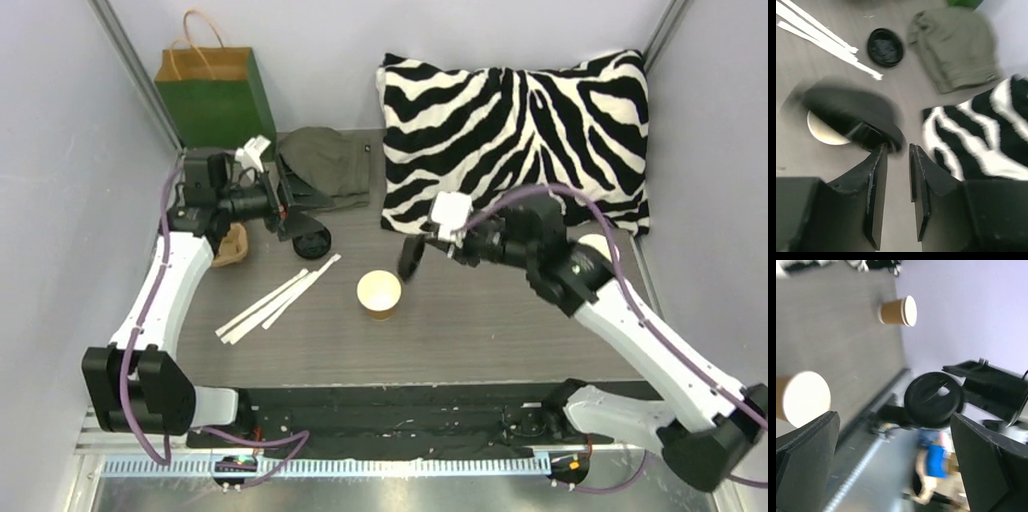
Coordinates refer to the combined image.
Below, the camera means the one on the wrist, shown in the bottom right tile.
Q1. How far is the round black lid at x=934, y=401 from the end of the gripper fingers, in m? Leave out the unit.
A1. 0.167

